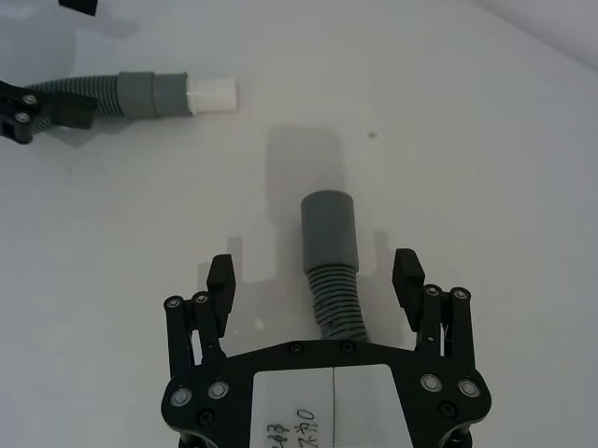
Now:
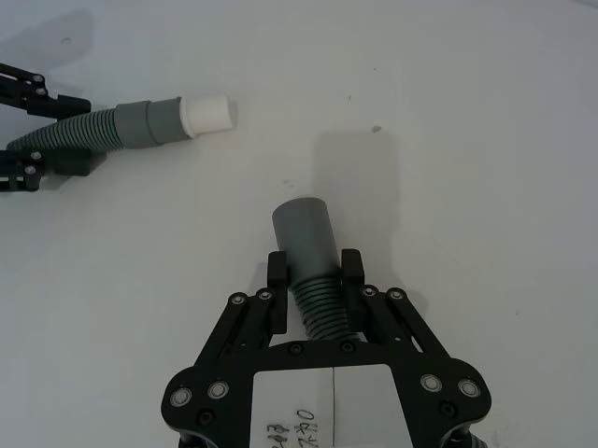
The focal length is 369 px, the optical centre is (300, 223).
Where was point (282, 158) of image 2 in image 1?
[284, 148]
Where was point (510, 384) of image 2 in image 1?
hidden
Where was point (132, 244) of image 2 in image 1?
[122, 214]
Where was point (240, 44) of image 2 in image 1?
[249, 29]
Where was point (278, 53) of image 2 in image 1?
[287, 45]
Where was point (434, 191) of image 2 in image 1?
[424, 198]
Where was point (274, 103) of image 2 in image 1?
[279, 93]
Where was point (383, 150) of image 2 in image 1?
[380, 154]
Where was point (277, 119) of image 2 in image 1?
[281, 109]
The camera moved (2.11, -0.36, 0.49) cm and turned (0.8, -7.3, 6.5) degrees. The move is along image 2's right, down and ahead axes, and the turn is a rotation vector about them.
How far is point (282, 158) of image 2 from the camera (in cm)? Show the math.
In image 1: (284, 148)
Lens distortion: small
Without the rotation = (284, 148) rotated by (-0.8, 7.3, -6.5) degrees = (323, 153)
Parallax in x = 323 - 282 = 41 px
Pixels from centre = 323 - 300 = 23 px
Depth = (focal length · move right - pixels from centre · move ahead) / parallax = (369 · 2.11 - 23 · 0.49) / 41 = (778.59 - 11.27) / 41 = 767.32 / 41 = 18.7 cm
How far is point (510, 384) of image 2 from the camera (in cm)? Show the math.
In image 1: hidden, so can't triangulate
Estimated depth ≈ 13.9 cm
